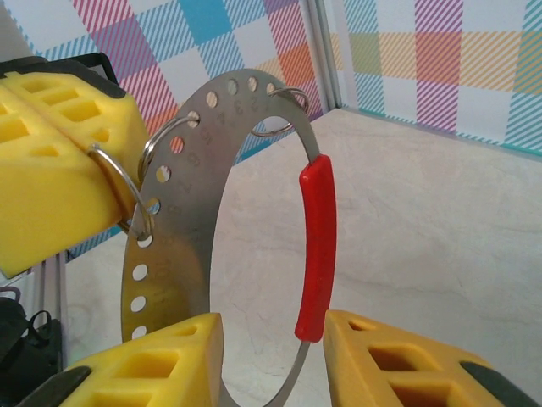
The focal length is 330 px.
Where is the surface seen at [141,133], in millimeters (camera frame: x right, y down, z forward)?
(-36, -20, 95)

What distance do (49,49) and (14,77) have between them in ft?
1.909

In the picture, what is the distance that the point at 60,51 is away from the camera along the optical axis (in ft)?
1.853

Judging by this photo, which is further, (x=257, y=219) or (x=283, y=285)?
(x=257, y=219)

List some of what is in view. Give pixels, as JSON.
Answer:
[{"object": "keyring", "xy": [174, 204]}]

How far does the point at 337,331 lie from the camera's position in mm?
77

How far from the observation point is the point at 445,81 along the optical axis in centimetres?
59.2

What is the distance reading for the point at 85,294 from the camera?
22.03 inches

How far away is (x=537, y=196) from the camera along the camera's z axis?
0.439 m

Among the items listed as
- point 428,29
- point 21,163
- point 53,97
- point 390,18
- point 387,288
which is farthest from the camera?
point 390,18

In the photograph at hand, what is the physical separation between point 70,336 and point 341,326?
1.792ft

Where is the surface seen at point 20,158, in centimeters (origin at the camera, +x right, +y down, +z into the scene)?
(-5.3, -1.0, 7.0)

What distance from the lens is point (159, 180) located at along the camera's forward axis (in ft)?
0.288

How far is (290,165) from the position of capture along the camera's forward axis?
27.03 inches

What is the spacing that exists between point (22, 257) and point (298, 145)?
693 mm

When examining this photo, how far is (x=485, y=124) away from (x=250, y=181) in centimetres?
43.7

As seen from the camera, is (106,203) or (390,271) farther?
(390,271)

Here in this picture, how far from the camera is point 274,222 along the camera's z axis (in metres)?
0.559
